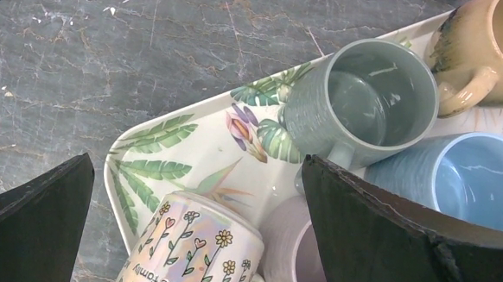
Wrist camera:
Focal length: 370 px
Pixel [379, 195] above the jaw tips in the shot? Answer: no
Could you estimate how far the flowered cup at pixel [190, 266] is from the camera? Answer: 24 cm
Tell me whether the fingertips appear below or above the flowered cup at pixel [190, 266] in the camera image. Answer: above
